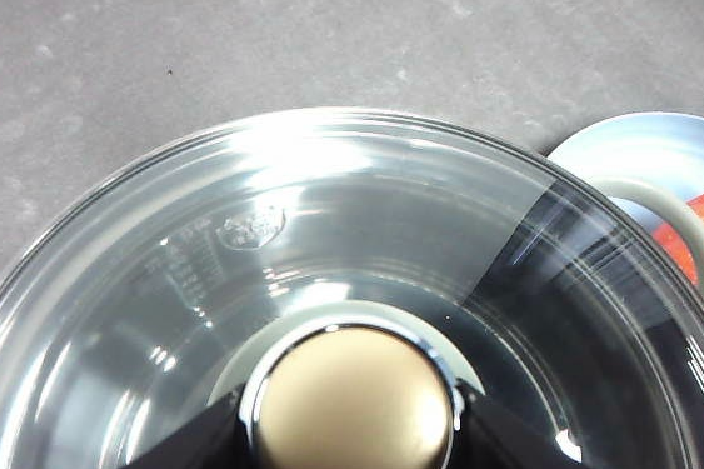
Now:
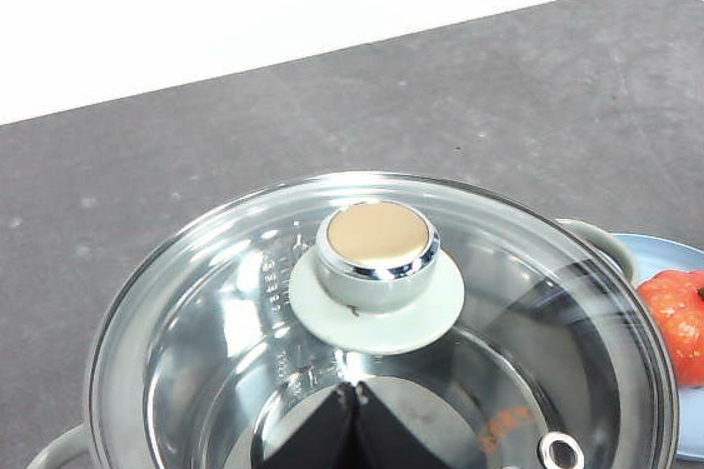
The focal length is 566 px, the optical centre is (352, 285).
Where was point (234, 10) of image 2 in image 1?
out of view
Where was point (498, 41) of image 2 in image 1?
out of view
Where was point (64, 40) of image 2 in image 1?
out of view
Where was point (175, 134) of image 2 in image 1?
out of view
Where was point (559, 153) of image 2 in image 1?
out of view
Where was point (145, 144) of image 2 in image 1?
out of view
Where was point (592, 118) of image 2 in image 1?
out of view
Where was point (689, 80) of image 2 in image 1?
out of view
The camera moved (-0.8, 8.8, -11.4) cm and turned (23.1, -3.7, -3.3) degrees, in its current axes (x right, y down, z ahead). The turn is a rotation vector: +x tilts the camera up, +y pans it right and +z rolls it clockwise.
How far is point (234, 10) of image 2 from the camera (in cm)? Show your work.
Same point in image 1: out of view, so can't triangulate
Estimated depth ~ 68.0 cm
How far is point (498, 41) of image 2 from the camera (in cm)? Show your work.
Same point in image 1: out of view, so can't triangulate
Estimated depth ~ 77.8 cm
